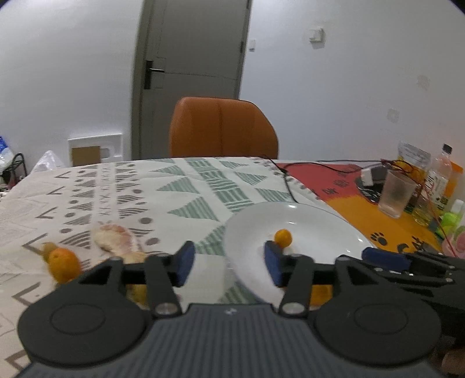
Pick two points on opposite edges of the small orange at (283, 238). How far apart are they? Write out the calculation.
Real size ≈ 2.6 cm
Edges: (276, 231), (290, 245)
Size in the image = √((290 - 276)² + (245 - 231)²) = 20 px
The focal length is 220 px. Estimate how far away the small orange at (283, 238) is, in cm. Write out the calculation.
Depth = focal length × real size / size in the image = 220 × 2.6 / 20 = 28.6 cm
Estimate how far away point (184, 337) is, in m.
0.047
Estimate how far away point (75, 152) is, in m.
1.301
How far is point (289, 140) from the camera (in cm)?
124.9
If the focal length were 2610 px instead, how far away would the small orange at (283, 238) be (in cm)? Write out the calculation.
Depth = focal length × real size / size in the image = 2610 × 2.6 / 20 = 339.3 cm
